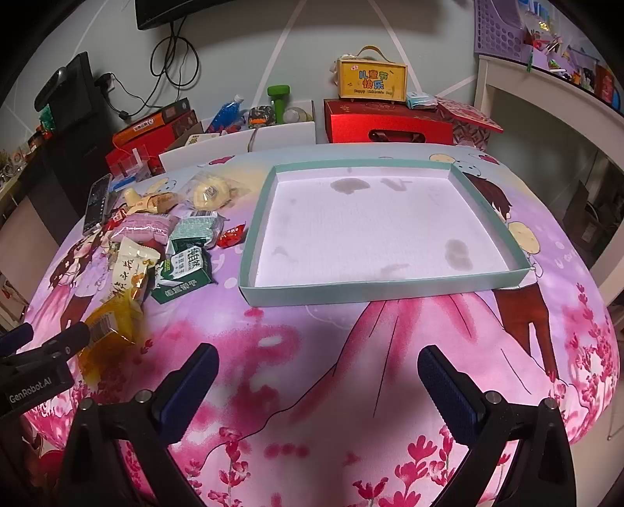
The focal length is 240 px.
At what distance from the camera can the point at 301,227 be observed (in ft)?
0.911

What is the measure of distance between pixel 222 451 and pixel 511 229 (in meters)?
0.410

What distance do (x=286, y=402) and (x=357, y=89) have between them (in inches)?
29.83

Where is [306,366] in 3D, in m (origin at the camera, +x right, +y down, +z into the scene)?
(-0.008, 0.071, 0.178)

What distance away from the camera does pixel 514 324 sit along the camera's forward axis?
0.169 metres

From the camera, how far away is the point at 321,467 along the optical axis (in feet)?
0.414

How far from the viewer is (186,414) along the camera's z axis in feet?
0.225

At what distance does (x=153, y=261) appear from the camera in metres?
0.230

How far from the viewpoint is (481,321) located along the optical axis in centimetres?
17.9

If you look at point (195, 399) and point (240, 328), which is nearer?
point (195, 399)

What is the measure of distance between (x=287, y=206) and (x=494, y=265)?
0.881ft

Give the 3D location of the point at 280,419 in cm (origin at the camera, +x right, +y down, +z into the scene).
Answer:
(-2.6, 10.5, 15.1)

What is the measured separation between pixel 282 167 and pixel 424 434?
370 millimetres

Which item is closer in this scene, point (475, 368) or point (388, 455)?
point (388, 455)

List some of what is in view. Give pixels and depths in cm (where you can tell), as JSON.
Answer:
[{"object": "empty teal shallow box", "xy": [468, 283], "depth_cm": 19.1}, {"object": "yellow box", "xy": [371, 80], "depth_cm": 51.5}, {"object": "white desk", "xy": [546, 90]}]

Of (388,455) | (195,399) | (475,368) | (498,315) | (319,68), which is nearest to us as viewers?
(195,399)

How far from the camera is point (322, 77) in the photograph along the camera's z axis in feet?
1.913

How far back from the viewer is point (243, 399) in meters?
0.162
